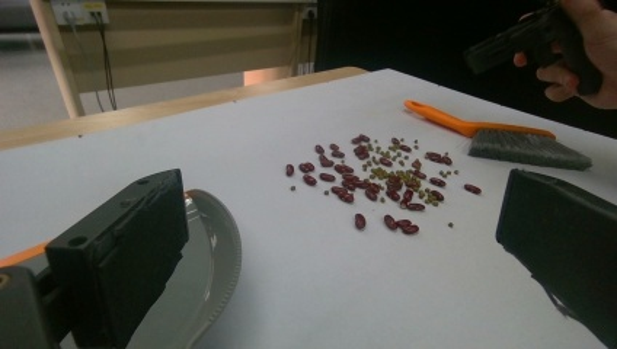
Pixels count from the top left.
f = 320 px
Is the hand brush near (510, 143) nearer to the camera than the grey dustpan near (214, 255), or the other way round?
The grey dustpan, I think.
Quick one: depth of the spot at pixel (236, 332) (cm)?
The depth is 18.1 cm.
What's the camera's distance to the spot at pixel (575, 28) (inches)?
Approximately 12.7 in.
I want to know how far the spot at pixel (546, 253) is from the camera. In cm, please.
7.7 cm.
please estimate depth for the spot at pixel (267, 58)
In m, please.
I'd say 1.820 m.
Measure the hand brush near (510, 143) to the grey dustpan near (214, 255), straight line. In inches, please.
Close to 14.9 in.
